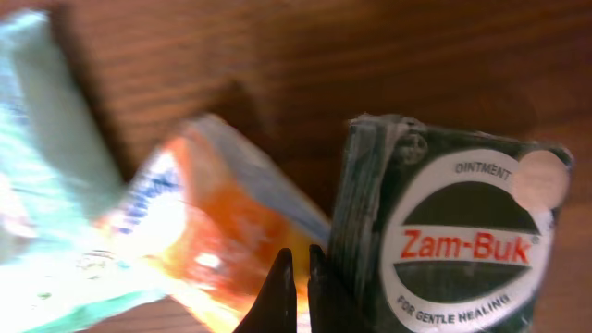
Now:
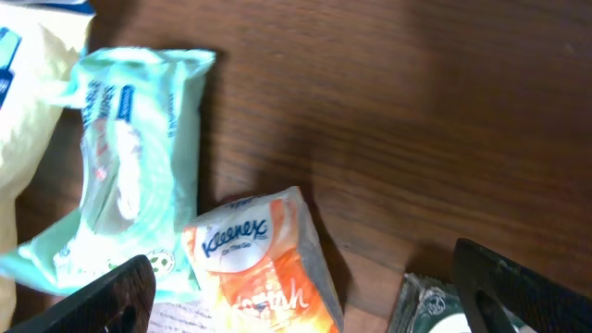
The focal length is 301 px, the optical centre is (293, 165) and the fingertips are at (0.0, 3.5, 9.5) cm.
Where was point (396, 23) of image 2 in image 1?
out of view
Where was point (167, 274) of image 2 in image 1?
[115, 275]
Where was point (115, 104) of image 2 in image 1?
out of view
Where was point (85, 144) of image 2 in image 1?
out of view
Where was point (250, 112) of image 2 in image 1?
[129, 59]
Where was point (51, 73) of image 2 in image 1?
out of view
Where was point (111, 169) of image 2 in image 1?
out of view
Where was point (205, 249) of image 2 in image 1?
[126, 232]
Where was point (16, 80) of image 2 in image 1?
out of view
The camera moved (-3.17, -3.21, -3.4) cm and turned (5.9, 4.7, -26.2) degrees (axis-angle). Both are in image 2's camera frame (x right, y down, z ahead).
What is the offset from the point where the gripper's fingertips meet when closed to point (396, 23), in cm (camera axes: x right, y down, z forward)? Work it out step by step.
Same point in image 1: out of view, so can't triangulate
Depth by eye ≈ 15.6 cm
Right of the camera = (x - centre x) × depth / focal length = (396 - 293) × 15.6 / 301 = 5.3 cm
Down from the camera = (y - centre y) × depth / focal length = (23 - 165) × 15.6 / 301 = -7.4 cm
From the fingertips = (right, down, depth) - fingertips = (5.3, -7.4, 15.6) - (0.0, 3.5, 9.5) = (5.3, -10.9, 6.1) cm
Between the fingers? no
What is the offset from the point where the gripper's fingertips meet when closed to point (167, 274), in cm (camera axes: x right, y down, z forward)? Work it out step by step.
Same point in image 1: (115, 275)
Lens distortion: small
With the camera's turn undone = (115, 275) rotated by (-5.9, -4.7, 26.2) degrees = (33, 212)
Shift in x = 33 - 167 = -134 px
Pixels from centre = 33 - 293 = -260 px
Depth = (focal length × move right - pixels from centre × move ahead) / shift = (301 × (-3.17) - (-260) × (-3.4)) / (-134) = (-954.17 - 884) / (-134) = -1838.17 / (-134) = 13.7 cm
Right of the camera = (x - centre x) × depth / focal length = (167 - 293) × 13.7 / 301 = -5.7 cm
Down from the camera = (y - centre y) × depth / focal length = (274 - 165) × 13.7 / 301 = 5.0 cm
From the fingertips = (right, down, depth) - fingertips = (-5.7, 5.0, 13.7) - (0.0, 3.5, 9.5) = (-5.7, 1.5, 4.2) cm
Between the fingers? no
